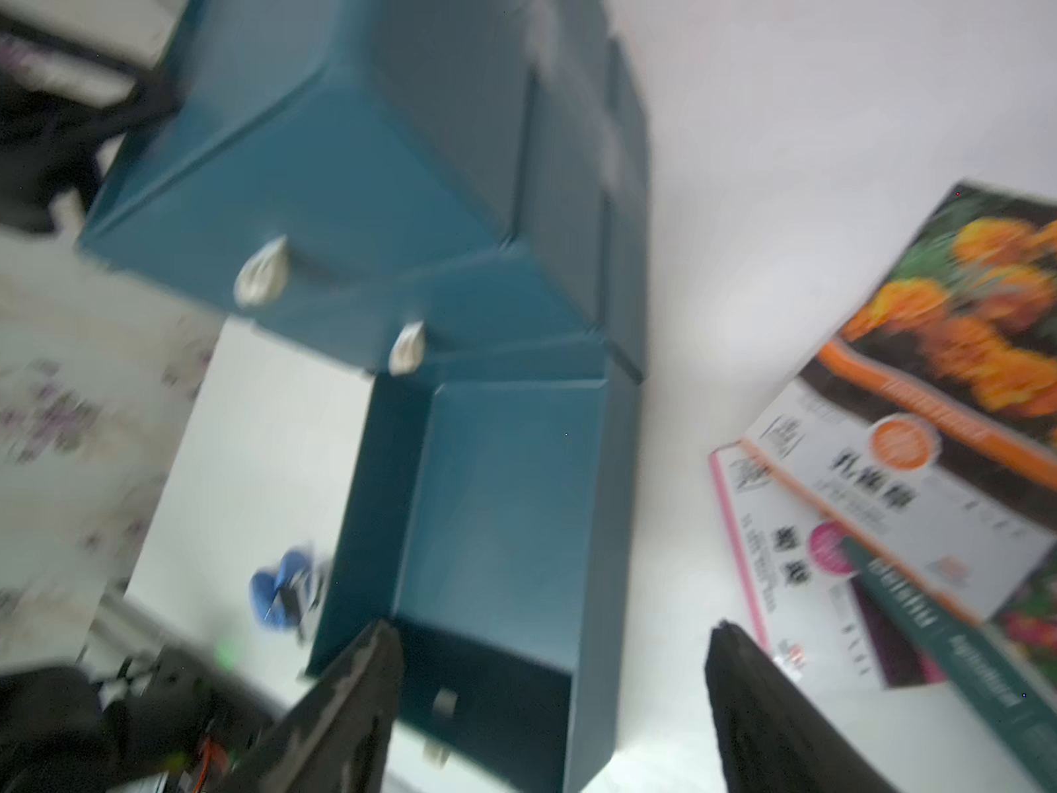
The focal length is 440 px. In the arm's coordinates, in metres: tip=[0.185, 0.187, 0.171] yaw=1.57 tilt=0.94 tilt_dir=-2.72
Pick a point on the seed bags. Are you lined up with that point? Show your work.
Seed bags: pixel (976, 412)
Spot straight below the gripper: (701, 607)
Error right in the image ≈ 0.130 m
Error up in the image ≈ 0.079 m
Image right, in the arm's axes = (cos(yaw), sin(yaw)) = (cos(1.57), sin(1.57)) = (0.001, 1.000)
Image up, in the arm's axes = (-sin(yaw), cos(yaw)) = (-1.000, 0.001)
Move = error right × image right + error up × image up = 0.130 × (0.001, 1.000) + 0.079 × (-1.000, 0.001) = (-0.079, 0.130) m
New position = tip + move = (0.185, 0.187) + (-0.079, 0.130) = (0.106, 0.317) m
Length of the move = √((-0.079)² + 0.130²) = 0.152 m
Lined up (within 0.02 m)? 0.152 ≥ 0.02, so no
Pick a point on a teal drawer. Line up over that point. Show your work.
Teal drawer: pixel (489, 508)
Spot straight below the gripper: (701, 607)
Error right in the image ≈ -0.137 m
Error up in the image ≈ 0.055 m
Image right, in the arm's axes = (cos(yaw), sin(yaw)) = (cos(1.57), sin(1.57)) = (0.001, 1.000)
Image up, in the arm's axes = (-sin(yaw), cos(yaw)) = (-1.000, 0.001)
Move = error right × image right + error up × image up = -0.137 × (0.001, 1.000) + 0.055 × (-1.000, 0.001) = (-0.055, -0.137) m
New position = tip + move = (0.185, 0.187) + (-0.055, -0.137) = (0.130, 0.050) m
Length of the move = √((-0.055)² + (-0.137)²) = 0.148 m
Lined up before the move (within 0.02 m)? 0.148 ≥ 0.02, so no
